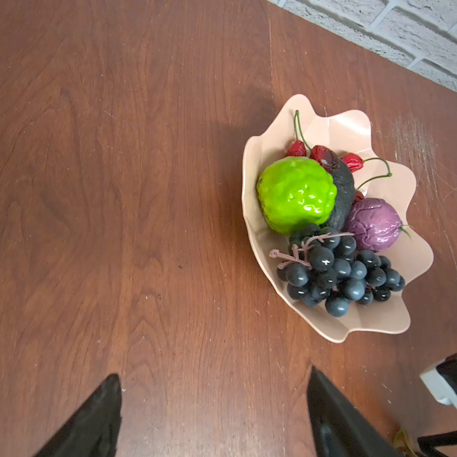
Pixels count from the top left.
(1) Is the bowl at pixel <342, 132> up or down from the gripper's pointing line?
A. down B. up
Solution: B
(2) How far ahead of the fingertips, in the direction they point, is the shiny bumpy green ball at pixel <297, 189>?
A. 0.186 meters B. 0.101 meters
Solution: A
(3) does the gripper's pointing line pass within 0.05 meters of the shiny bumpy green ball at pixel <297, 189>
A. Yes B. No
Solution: B
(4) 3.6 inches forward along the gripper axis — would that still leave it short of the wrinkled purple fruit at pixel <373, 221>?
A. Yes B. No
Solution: A
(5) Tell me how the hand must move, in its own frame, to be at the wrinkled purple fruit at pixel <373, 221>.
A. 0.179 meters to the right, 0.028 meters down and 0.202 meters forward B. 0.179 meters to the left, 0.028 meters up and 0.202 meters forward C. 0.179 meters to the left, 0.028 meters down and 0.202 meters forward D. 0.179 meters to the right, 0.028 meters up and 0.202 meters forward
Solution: A
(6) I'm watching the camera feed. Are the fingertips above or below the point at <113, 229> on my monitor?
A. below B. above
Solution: A
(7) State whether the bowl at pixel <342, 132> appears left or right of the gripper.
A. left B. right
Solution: B
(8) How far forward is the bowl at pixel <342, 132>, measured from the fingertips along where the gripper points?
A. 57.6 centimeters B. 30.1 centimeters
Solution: B
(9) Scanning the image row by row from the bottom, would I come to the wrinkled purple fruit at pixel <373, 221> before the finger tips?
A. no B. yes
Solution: A
